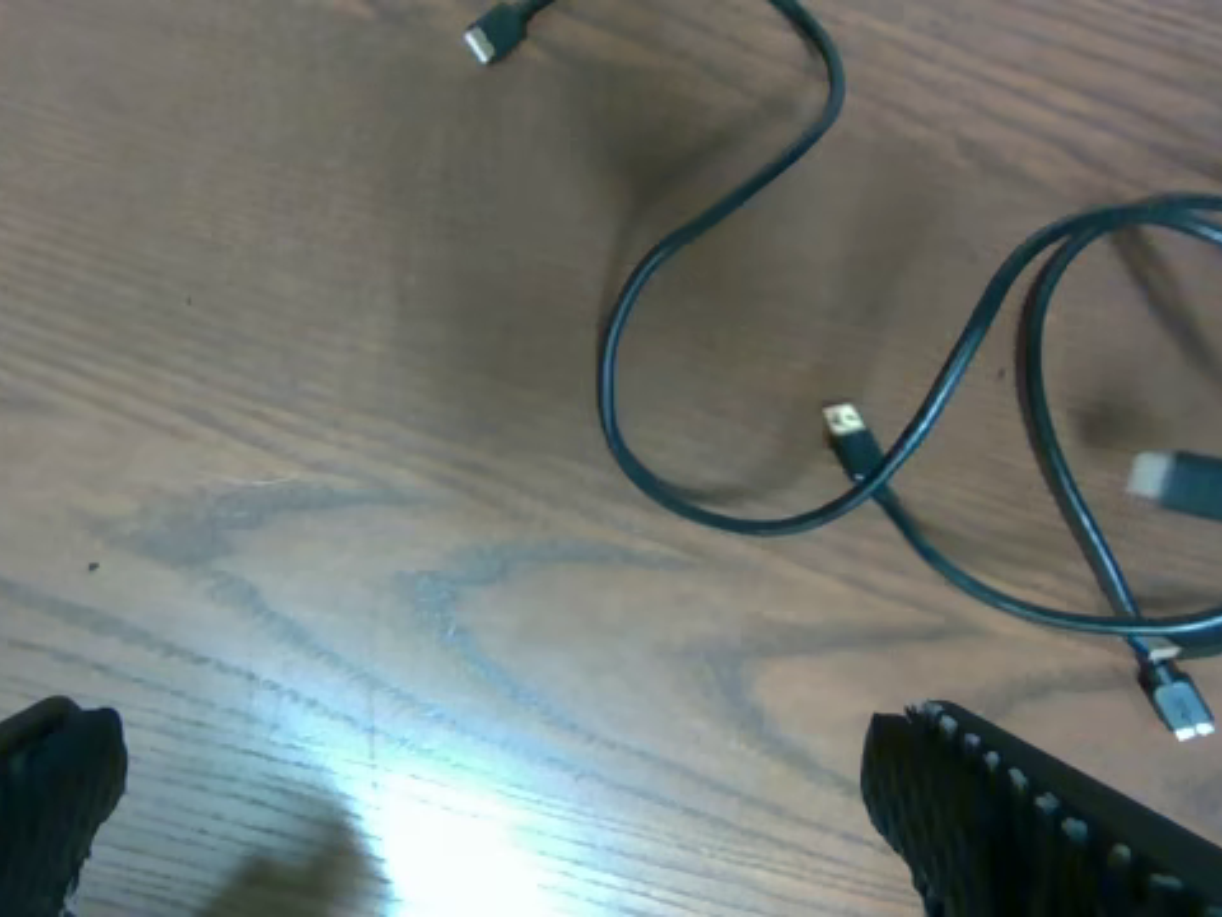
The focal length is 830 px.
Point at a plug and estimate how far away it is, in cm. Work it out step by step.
Pixel: (1167, 686)
Edge pixels: (1157, 663), (1194, 736)
Apparent size = sqrt((1194 - 1157)**2 + (736 - 663)**2) = 82 px
Actual size ~ 3.0 cm
Depth = focal length * actual size / apparent size = 830 * 3.0 / 82 = 30.4 cm
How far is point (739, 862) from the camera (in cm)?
30.8
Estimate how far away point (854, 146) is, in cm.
33.6
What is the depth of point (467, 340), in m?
0.322
